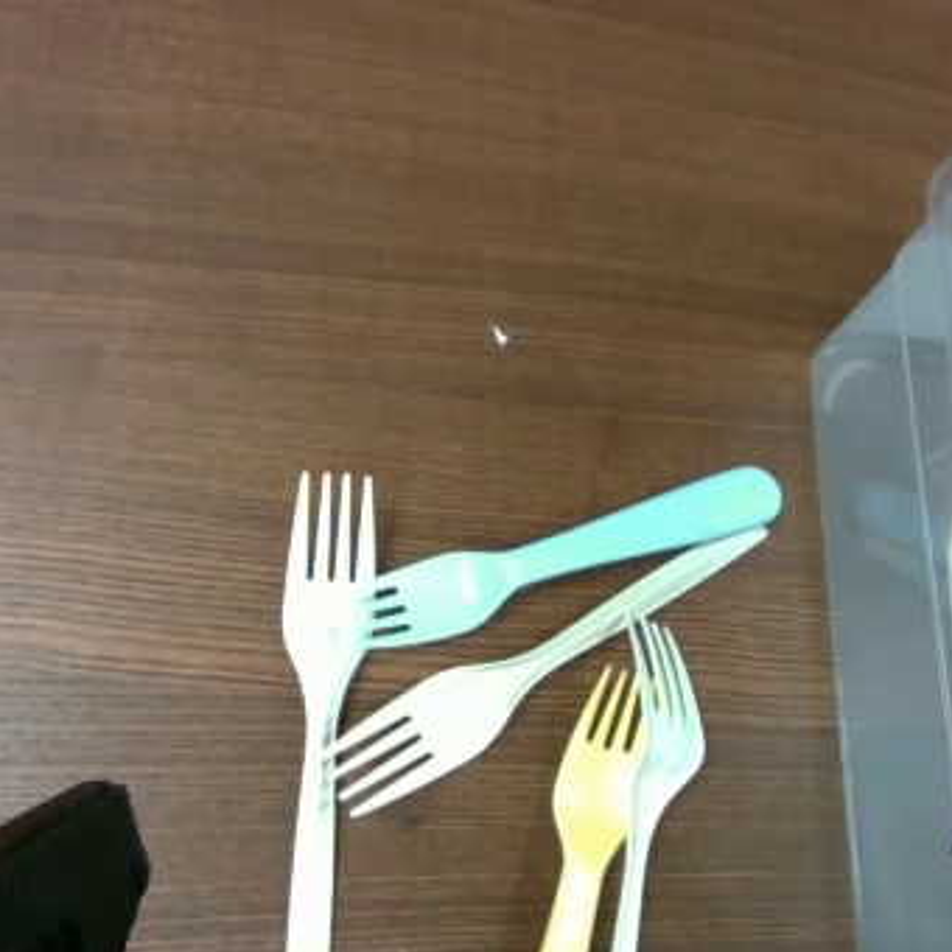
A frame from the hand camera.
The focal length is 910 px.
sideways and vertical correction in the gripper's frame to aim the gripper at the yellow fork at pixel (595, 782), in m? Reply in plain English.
Aligning the claw with the yellow fork at pixel (595, 782) in the tool frame takes 0.008m right and 0.124m down.

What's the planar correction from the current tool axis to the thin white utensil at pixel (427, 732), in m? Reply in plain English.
The in-plane displacement from the gripper axis to the thin white utensil at pixel (427, 732) amounts to 0.042m left and 0.106m down.

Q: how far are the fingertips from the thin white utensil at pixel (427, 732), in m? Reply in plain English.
The thin white utensil at pixel (427, 732) sits 0.182m from the gripper's fingertips.

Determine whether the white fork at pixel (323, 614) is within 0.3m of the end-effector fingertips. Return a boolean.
true

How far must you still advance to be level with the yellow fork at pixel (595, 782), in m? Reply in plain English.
To be level with the yellow fork at pixel (595, 782), the gripper must still advance 0.139m.

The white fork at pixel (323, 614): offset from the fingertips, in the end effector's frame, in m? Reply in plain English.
Measured from the fingertips in the tool frame, the white fork at pixel (323, 614) lies 0.074m left, 0.077m down and 0.160m forward.

